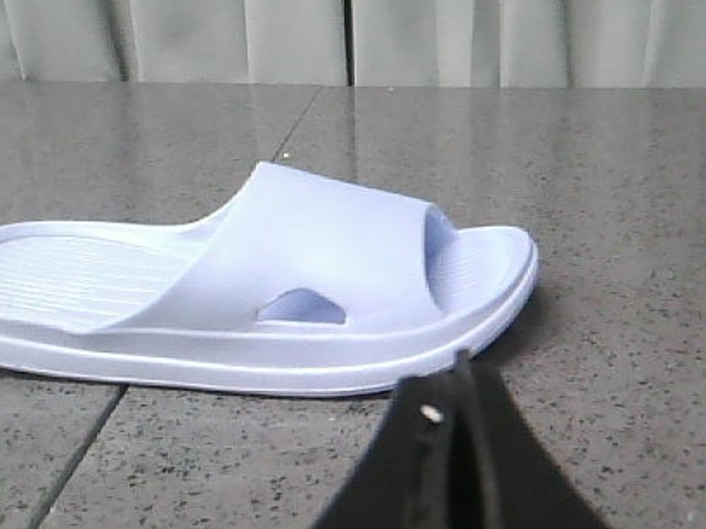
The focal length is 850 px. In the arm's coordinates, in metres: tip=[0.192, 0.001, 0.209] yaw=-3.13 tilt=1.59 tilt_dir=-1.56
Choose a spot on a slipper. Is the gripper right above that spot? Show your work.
Slipper: at (251, 286)
Going straight down, the gripper lands: below the picture
Error right in the picture ≈ -0.070 m
Error up in the picture ≈ 0.173 m
Picture right, in the arm's axes = (cos(yaw), sin(yaw)) = (cos(-3.13), sin(-3.13)) = (-1.000, -0.012)
Picture up, in the arm's axes = (-sin(yaw), cos(yaw)) = (0.012, -1.000)
Move = error right * picture right + error up * picture up = -0.070 * (-1.000, -0.012) + 0.173 * (0.012, -1.000) = (0.072, -0.172) m
New position = tip + move = (0.192, 0.001) + (0.072, -0.172) = (0.264, -0.171) m
Length of the move = sqrt(0.072^2 + (-0.172)^2) = 0.186 m
Lined up (within 0.02 m)? 0.186 >= 0.02, so no
